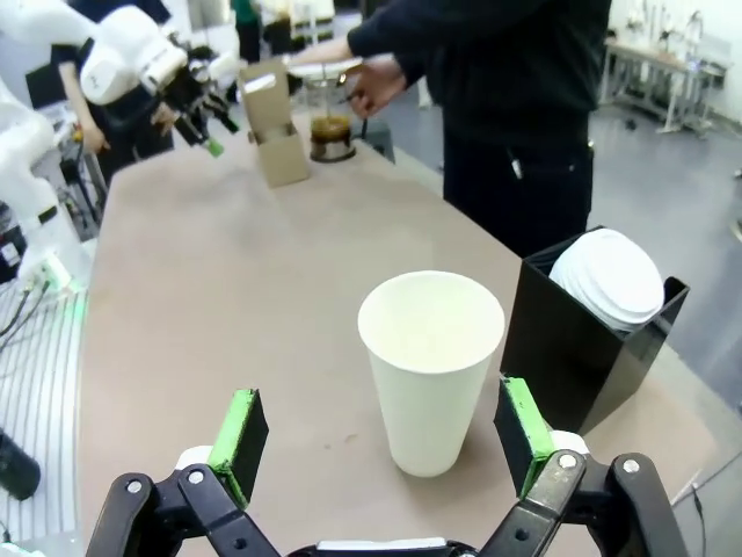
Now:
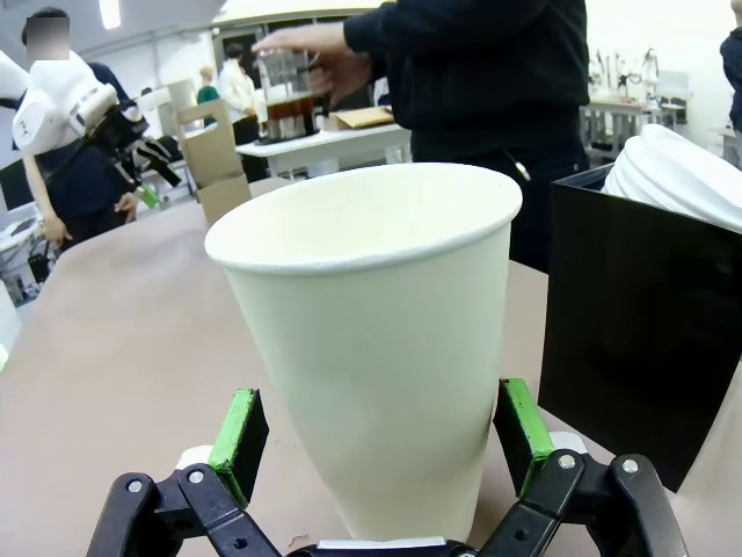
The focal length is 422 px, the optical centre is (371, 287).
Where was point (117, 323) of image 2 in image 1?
[195, 263]
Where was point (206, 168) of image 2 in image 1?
[264, 120]
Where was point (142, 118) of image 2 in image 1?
[208, 78]
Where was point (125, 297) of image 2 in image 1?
[197, 237]
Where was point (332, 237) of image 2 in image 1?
[398, 302]
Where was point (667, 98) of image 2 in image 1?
[706, 61]
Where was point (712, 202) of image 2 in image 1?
[606, 302]
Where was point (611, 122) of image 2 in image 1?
[647, 72]
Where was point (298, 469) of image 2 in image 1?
[350, 392]
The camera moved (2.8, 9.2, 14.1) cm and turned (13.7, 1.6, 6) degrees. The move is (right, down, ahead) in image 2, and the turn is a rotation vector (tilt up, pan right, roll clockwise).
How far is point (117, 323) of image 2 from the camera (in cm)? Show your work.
Match in image 1: (195, 263)
Lens distortion: too large to triangulate
Depth by eye: about 44.7 cm
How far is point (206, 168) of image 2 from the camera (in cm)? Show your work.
Match in image 1: (264, 120)
Lens distortion: too large to triangulate
Depth by eye: about 68.1 cm
